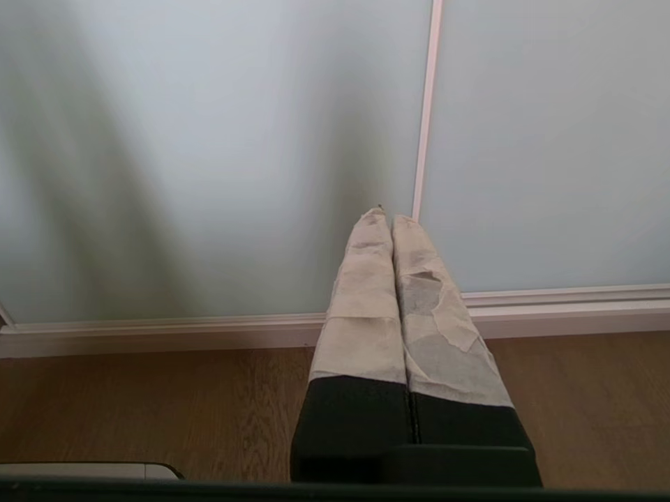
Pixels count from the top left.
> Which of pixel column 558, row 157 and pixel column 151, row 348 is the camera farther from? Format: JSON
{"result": "pixel column 151, row 348"}
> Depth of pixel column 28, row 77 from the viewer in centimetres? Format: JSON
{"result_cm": 59.7}
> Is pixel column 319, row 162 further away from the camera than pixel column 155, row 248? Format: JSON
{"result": false}
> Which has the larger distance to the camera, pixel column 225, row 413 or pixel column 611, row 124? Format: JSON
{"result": "pixel column 225, row 413"}
